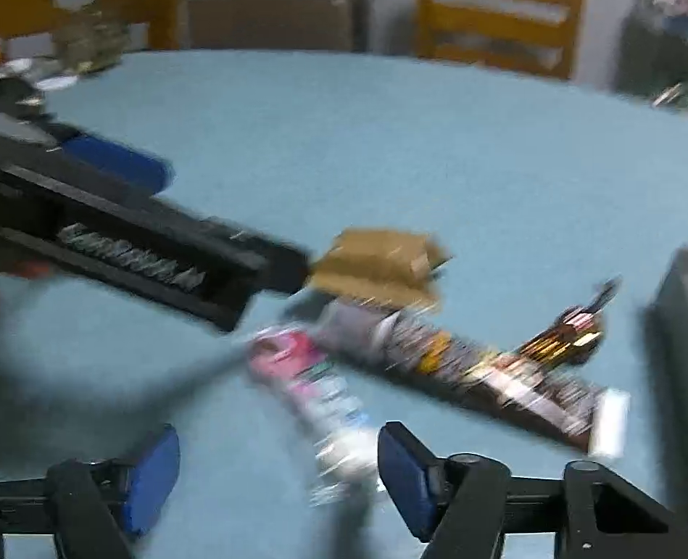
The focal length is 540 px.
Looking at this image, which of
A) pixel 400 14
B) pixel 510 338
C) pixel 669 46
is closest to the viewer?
pixel 510 338

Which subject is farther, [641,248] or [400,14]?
[400,14]

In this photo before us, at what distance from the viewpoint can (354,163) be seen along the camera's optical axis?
1.290 ft

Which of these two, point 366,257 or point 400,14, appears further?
point 400,14

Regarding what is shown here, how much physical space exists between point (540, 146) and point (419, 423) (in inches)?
12.87

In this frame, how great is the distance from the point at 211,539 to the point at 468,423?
106mm

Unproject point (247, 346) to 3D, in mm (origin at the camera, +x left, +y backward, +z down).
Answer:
(42, -234, 30)

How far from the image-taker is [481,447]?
0.195 m

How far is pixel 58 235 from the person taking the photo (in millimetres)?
117

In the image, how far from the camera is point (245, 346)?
0.234m

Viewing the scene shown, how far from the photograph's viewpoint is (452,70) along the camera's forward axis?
24.61 inches

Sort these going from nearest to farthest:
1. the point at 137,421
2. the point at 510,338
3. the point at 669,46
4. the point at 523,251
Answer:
the point at 137,421, the point at 510,338, the point at 523,251, the point at 669,46

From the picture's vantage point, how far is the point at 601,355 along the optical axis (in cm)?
23.8

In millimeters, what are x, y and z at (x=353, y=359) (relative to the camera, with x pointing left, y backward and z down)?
(-4, -228, 34)

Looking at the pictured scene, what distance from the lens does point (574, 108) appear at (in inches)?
21.35

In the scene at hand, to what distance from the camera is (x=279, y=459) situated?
0.188 meters

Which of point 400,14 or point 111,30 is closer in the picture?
point 111,30

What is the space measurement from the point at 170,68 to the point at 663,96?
1.260 metres

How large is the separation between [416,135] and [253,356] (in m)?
0.281

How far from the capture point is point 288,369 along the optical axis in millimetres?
220

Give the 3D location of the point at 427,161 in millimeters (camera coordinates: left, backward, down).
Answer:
(-64, -401, -89)

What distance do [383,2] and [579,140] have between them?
1.148m

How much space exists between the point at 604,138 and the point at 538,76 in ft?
2.997
